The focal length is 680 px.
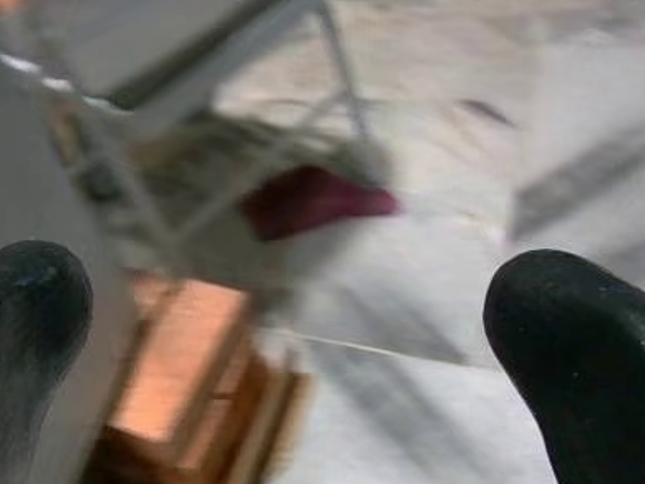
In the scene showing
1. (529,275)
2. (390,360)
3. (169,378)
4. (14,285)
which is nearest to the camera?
(14,285)

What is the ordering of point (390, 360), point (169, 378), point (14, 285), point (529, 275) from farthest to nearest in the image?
1. point (390, 360)
2. point (169, 378)
3. point (529, 275)
4. point (14, 285)

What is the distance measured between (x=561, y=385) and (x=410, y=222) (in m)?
1.00

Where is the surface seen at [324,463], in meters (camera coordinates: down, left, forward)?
(0.273, 0.000, 0.842)

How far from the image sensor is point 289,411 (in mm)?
888

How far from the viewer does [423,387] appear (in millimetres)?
895

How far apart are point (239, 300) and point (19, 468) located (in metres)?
0.70

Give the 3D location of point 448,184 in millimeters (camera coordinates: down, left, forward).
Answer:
(-93, -202, 1138)

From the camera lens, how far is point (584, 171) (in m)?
1.12

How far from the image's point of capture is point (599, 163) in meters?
1.13

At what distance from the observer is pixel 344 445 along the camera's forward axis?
854mm

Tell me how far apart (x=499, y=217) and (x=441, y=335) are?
236 millimetres

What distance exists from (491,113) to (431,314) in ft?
1.51

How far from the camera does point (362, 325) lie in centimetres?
96.5

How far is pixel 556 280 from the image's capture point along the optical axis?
0.306 ft

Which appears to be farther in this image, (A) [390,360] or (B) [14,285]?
(A) [390,360]

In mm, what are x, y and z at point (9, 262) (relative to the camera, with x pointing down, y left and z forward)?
(3, 40, 82)

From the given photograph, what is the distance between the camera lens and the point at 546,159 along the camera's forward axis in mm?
1151

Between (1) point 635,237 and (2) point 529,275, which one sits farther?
(1) point 635,237

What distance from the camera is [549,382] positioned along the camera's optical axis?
0.09 m

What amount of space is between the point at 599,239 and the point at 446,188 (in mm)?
239

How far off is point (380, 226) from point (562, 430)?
100.4 cm

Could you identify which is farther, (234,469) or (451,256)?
(451,256)
